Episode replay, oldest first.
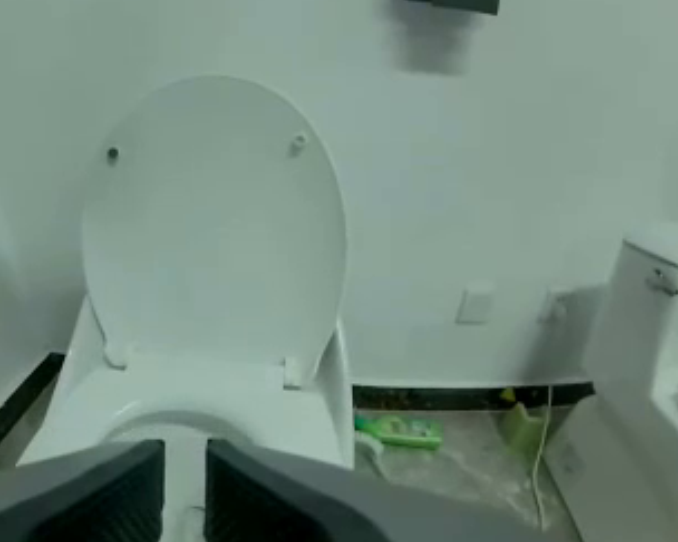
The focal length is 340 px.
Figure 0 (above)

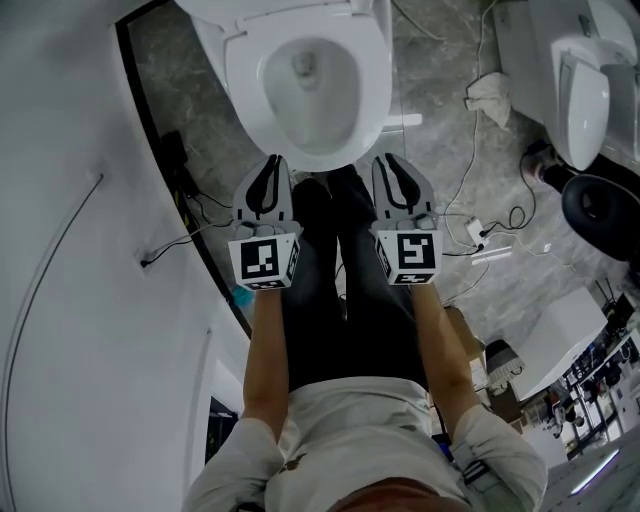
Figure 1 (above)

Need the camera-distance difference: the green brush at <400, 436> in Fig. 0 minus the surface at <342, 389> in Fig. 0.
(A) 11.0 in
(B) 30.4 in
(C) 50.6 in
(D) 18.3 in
D
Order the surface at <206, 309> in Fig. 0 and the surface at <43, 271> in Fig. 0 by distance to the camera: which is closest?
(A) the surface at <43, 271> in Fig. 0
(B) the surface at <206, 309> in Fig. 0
B
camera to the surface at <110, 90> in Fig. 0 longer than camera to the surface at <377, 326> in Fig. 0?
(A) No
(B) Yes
A
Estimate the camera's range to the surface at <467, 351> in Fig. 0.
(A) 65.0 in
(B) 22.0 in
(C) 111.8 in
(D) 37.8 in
D
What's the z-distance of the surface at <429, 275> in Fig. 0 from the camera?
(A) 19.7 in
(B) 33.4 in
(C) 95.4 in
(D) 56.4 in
B
